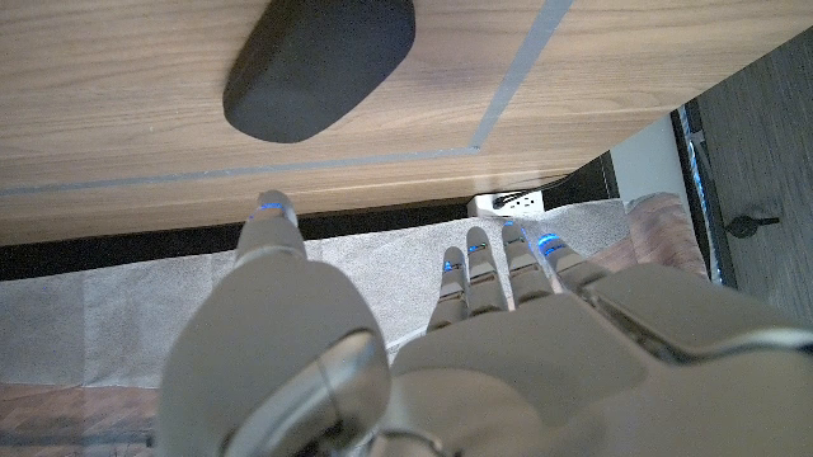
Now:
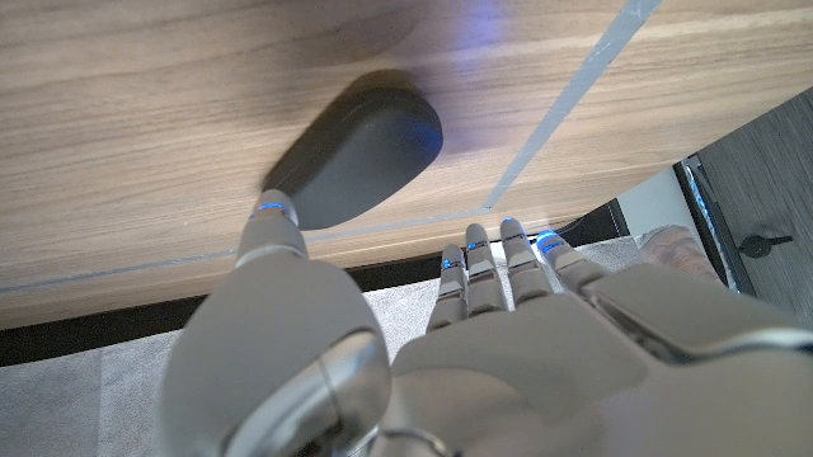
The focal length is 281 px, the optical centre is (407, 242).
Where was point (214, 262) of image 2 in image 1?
[190, 185]
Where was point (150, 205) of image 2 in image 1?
[106, 96]
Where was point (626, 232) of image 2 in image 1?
[616, 194]
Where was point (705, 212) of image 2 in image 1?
[700, 188]
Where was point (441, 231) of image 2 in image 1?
[428, 174]
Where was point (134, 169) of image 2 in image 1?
[77, 40]
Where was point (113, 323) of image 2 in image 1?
[94, 249]
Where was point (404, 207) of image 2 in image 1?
[386, 136]
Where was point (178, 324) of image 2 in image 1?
[160, 254]
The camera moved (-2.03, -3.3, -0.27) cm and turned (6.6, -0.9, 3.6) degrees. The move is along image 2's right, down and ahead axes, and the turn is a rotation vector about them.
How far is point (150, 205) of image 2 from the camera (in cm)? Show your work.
Match in image 1: (106, 96)
Lens distortion: small, but non-square pixels can throw off triangulation
Depth by eye ≈ 22.6 cm
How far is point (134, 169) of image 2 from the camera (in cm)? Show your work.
Match in image 1: (77, 40)
Lens distortion: small, but non-square pixels can throw off triangulation
Depth by eye ≈ 18.1 cm
